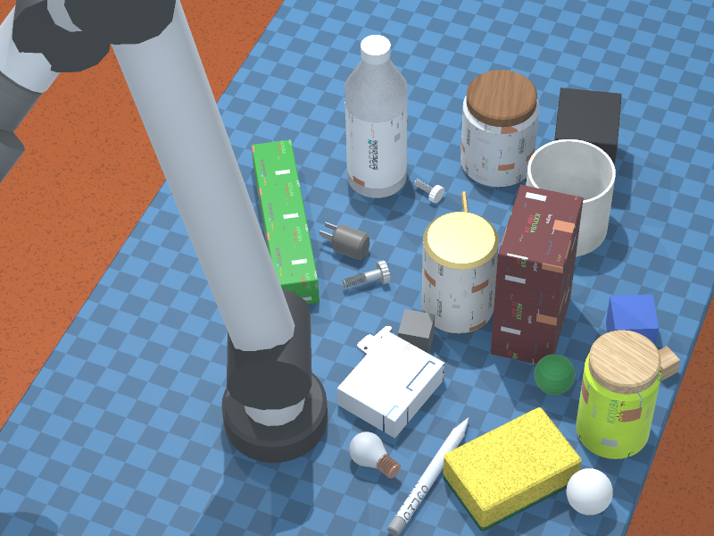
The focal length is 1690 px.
<question>How far from the camera would you say the ball near x=554, y=374 is in meters? Leave out the unit.</question>
<answer>1.64</answer>
<question>How far does the block near x=418, y=329 lie from the point of view of this shot in meters? Leave out the unit.</question>
<answer>1.68</answer>
<question>Looking at this photo, what's the depth of the marker near x=426, y=481 in meters? Leave out the unit.</question>
<answer>1.59</answer>
<question>Straight-line distance, the point at x=507, y=330 to the block near x=418, y=329 in meters? Leave out the unit.</question>
<answer>0.09</answer>
<question>Would the cube near x=633, y=315 be farther from the viewpoint than the point at x=591, y=58? Write 1 for yes and 0 for no.</question>
<answer>0</answer>
<question>Camera-to-point at x=430, y=356 range in meters? Leave out the unit.</question>
<answer>1.66</answer>
<question>Quick one: depth of the point at x=681, y=296 in meters? Leave out the unit.</question>
<answer>1.74</answer>
<question>Find the distance between the point at x=507, y=330 and the camera. [meters] Leave out the unit.</question>
<answer>1.66</answer>
